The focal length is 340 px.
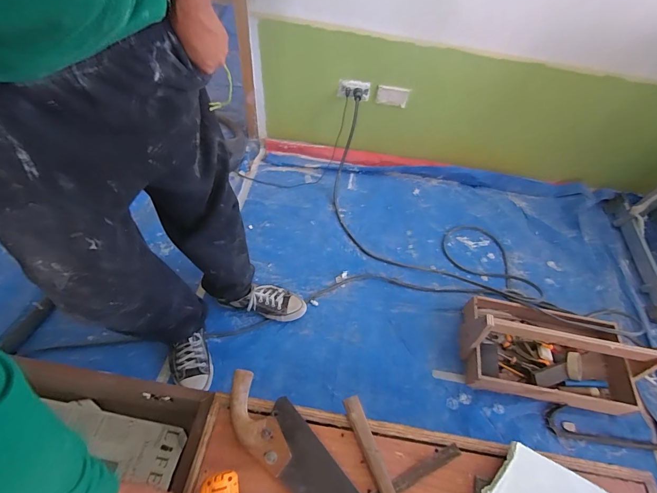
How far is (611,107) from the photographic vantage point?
1.149 m

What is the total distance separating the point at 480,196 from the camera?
145.6 centimetres

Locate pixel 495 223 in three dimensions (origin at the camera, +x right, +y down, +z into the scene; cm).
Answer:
(67.9, -9.2, 137.5)

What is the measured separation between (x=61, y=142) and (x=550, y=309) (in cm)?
128.9

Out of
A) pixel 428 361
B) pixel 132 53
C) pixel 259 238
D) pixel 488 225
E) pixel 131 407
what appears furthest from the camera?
pixel 488 225

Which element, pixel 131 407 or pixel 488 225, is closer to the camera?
pixel 131 407

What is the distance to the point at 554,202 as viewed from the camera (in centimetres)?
144.4

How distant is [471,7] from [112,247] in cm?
116.6

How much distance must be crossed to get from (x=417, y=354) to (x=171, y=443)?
708 mm

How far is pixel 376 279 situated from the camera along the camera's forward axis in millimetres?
1182

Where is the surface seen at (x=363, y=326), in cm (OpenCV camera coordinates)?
(11.1, 25.6, 107.6)

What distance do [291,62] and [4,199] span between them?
1.158 metres

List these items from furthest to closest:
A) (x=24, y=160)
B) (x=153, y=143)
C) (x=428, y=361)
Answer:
(x=428, y=361)
(x=153, y=143)
(x=24, y=160)

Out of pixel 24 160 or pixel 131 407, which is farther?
pixel 131 407

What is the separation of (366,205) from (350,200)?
7.1 cm

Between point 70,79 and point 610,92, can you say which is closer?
point 70,79

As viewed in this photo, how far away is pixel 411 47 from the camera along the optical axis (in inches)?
47.11

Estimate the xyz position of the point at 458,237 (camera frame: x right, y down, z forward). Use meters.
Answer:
(0.511, -0.035, 1.335)

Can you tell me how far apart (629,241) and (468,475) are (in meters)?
1.264

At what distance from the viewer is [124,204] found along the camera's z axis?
21.14 inches

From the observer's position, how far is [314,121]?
1.413m

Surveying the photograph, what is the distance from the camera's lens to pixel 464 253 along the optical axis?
1.293 metres

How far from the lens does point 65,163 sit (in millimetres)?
462
